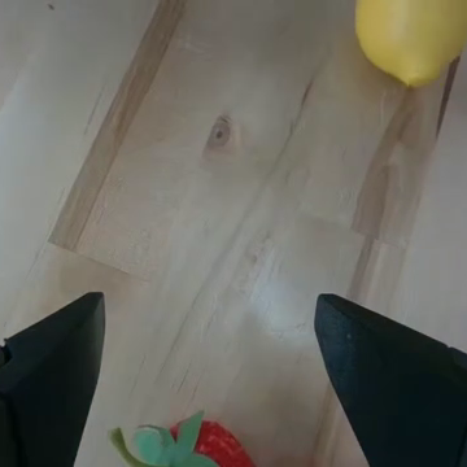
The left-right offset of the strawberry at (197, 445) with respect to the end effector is 2 mm to the left.
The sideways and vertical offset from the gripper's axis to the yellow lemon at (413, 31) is 76 mm to the right and 74 mm up.
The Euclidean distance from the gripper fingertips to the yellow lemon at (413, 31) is 128 mm.
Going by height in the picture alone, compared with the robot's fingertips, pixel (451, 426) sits lower.
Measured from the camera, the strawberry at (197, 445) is 139 mm away.
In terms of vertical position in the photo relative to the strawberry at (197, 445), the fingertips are further up.
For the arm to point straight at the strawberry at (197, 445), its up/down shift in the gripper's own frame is 57 mm down.
